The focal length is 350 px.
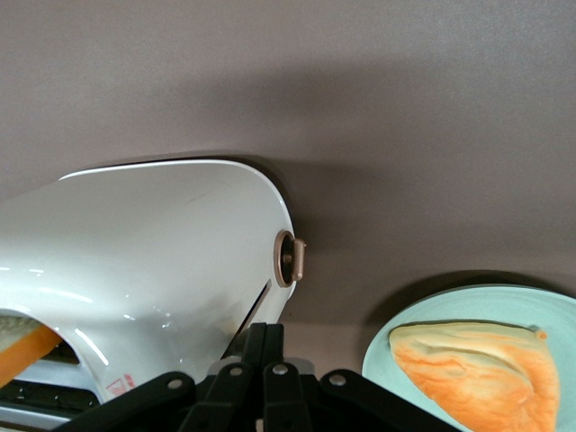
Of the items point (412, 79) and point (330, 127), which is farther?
point (330, 127)

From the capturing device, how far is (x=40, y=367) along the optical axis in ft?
0.548

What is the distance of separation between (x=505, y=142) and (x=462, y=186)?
3.7 centimetres

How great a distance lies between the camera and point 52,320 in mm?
137

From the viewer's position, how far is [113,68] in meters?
0.264

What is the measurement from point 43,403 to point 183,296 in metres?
0.127

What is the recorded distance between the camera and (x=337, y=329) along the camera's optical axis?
30.8 centimetres

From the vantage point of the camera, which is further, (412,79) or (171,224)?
(412,79)

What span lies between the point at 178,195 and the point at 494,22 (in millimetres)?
203

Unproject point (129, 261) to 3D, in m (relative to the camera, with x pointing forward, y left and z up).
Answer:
(0.141, 0.066, -0.018)

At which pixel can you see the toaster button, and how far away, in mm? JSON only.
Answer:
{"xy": [235, 341], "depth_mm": 163}

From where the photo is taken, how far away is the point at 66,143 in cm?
30.4

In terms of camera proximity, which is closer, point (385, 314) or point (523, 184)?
point (523, 184)

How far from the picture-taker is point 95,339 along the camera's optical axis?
0.136m

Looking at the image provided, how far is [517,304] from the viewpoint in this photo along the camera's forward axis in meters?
0.249

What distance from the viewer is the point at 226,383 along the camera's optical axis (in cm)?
10.2

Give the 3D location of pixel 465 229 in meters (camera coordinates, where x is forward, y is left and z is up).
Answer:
(0.244, -0.123, -0.009)

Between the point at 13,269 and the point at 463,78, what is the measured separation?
9.89 inches
